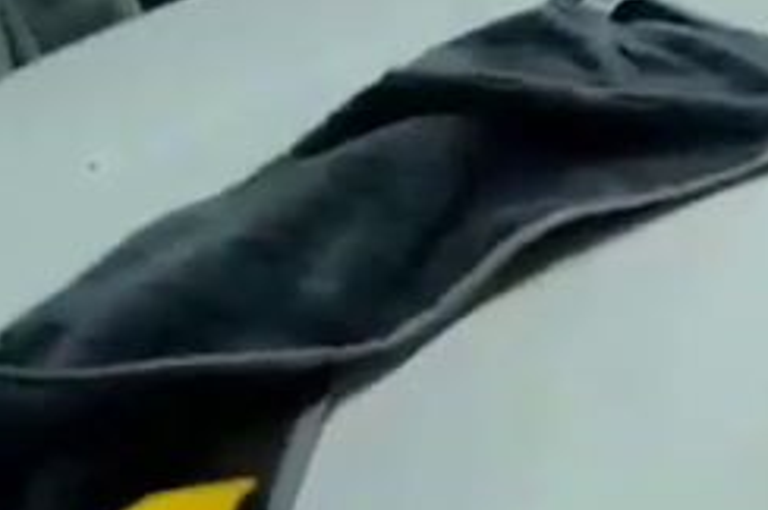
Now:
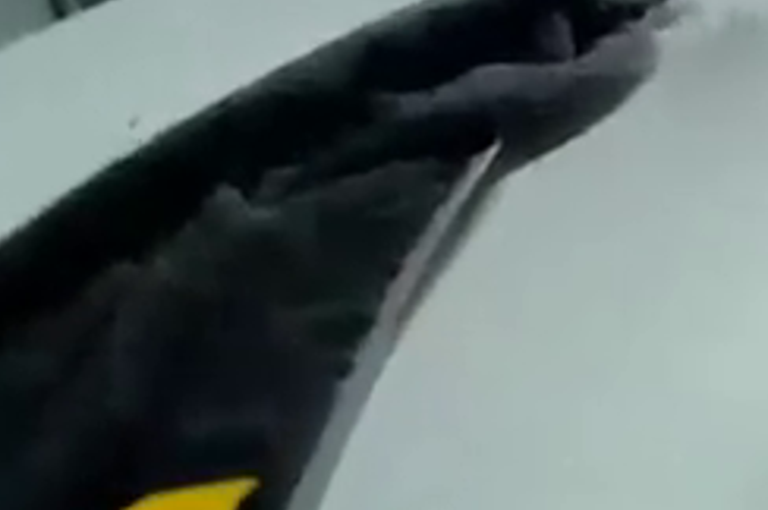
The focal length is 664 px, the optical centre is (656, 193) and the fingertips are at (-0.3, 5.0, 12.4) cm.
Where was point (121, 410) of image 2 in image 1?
[116, 436]
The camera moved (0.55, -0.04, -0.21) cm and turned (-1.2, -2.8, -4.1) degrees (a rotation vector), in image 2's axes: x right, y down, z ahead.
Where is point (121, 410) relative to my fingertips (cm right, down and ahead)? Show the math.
Match in image 1: (116, 436)
Lens distortion: too large to triangulate
Depth by eye ≈ 15.8 cm
Right of the camera ≈ -17.9 cm
Down from the camera ≈ 7.2 cm
Offset = (right, down, depth) − fingertips = (-17.9, 7.2, 15.8) − (-0.3, 5.0, 12.4) = (-17.6, 2.2, 3.4) cm
Would the fingertips close on that exact spot? no
